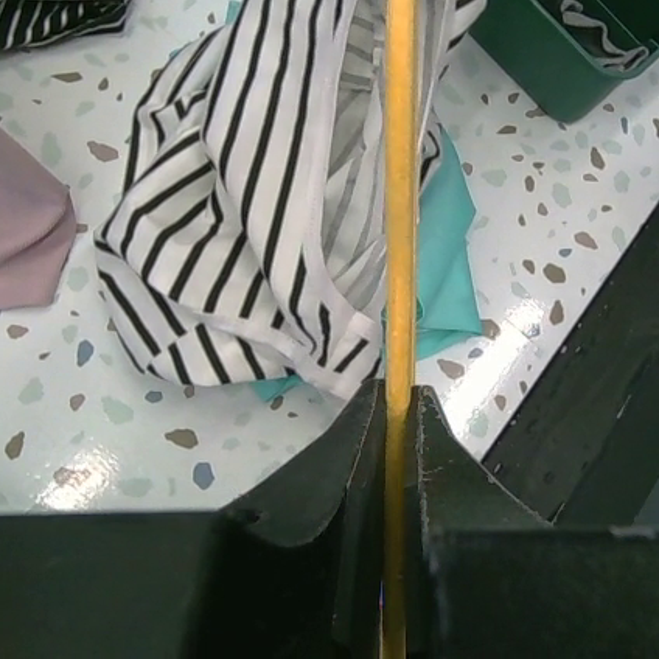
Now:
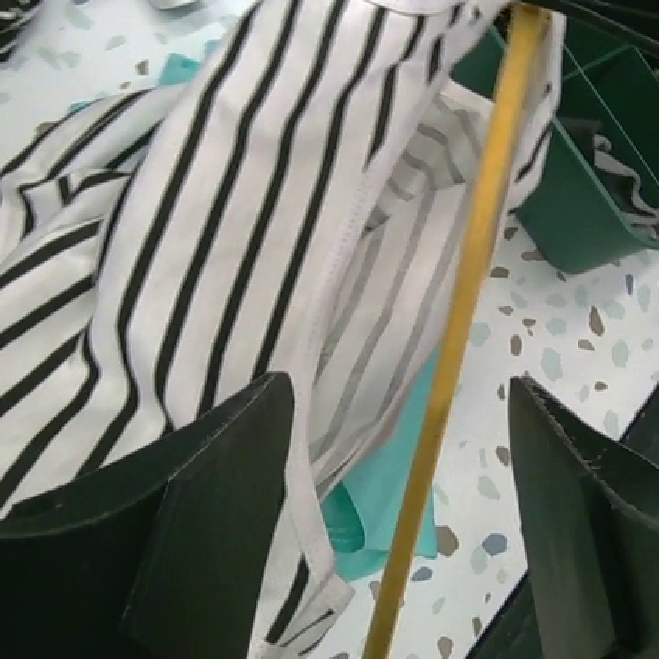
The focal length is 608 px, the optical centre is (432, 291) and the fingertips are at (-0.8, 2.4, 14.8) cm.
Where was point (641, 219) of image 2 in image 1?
[612, 60]
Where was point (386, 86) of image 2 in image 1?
out of view
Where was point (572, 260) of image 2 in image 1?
[566, 109]
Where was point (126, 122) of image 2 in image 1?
[210, 54]
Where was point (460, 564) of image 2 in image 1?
[504, 345]
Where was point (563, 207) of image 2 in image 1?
[548, 66]
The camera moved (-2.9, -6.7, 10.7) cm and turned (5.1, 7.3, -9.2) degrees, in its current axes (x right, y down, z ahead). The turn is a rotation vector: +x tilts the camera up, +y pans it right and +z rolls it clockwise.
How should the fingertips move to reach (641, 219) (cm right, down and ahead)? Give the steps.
Match in image 1: (612, 60)
Lens distortion: small
Corrected for the turn = (612, 60) rotated by (-5.1, -7.3, 9.2) degrees = (555, 150)
Parallax in x = 555 - 641 = -86 px
Pixels from centre = 555 - 432 = 123 px
Depth = (focal length * move right - pixels from centre * move ahead) / parallax = (608 * (-2.9) - 123 * 10.7) / (-86) = (-1763.2 - 1316.1) / (-86) = -3079.3 / (-86) = 35.8 cm
Right of the camera = (x - centre x) * depth / focal length = (641 - 432) * 35.8 / 608 = 12.3 cm
Down from the camera = (y - centre y) * depth / focal length = (219 - 291) * 35.8 / 608 = -4.2 cm
Offset = (right, down, depth) - fingertips = (12.3, -4.2, 35.8) - (-0.8, 2.4, 14.8) = (13.1, -6.6, 21.0) cm
Between the fingers? no
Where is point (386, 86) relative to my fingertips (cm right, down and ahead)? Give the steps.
Match in image 1: out of view, so can't triangulate
Depth ~ 24.4 cm
Right of the camera = (x - centre x) * depth / focal length = (386 - 432) * 24.4 / 608 = -1.8 cm
Down from the camera = (y - centre y) * depth / focal length = (86 - 291) * 24.4 / 608 = -8.2 cm
Offset = (right, down, depth) - fingertips = (-1.8, -8.2, 24.4) - (-0.8, 2.4, 14.8) = (-1.0, -10.6, 9.6) cm
Between the fingers? no
